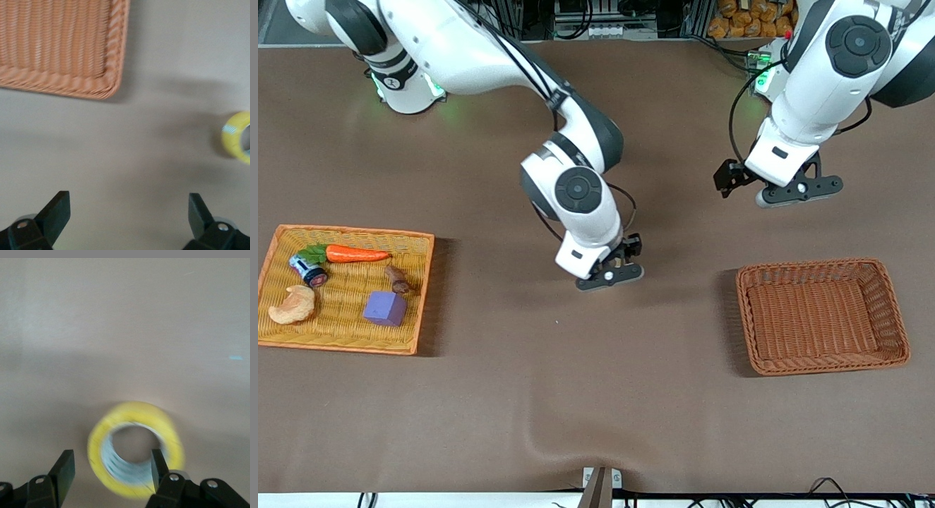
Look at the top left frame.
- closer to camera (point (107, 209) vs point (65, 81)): Point (65, 81).
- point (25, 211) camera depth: 487 mm.
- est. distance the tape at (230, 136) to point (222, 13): 257 mm.
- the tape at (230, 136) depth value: 406 mm.
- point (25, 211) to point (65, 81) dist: 320 mm.
